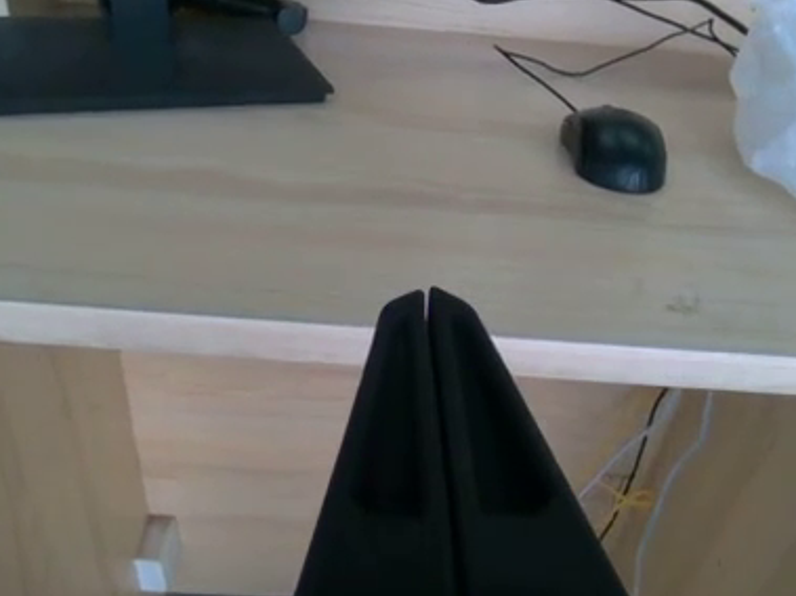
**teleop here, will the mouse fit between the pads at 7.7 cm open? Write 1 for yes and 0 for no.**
1

